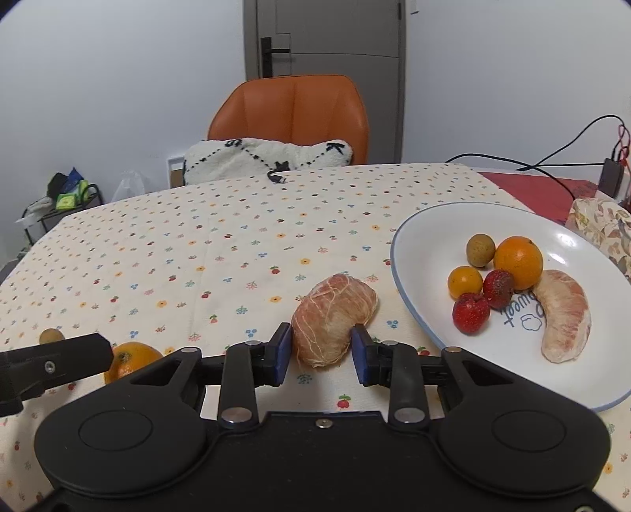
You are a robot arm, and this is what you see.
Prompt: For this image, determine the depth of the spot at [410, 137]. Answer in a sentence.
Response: The depth is 1.52m.

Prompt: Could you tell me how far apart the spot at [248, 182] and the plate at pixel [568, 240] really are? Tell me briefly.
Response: Roughly 0.39m in a straight line.

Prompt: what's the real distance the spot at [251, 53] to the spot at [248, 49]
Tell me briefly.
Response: Somewhere around 0.03m.

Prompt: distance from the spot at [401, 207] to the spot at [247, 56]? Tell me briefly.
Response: Best guess: 1.40m.

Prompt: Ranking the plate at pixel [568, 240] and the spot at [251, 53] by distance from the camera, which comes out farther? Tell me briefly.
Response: the spot at [251, 53]

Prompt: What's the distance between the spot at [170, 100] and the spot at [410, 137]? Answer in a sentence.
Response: I'd say 1.34m.

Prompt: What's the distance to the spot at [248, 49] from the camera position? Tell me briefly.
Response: Close to 1.17m.

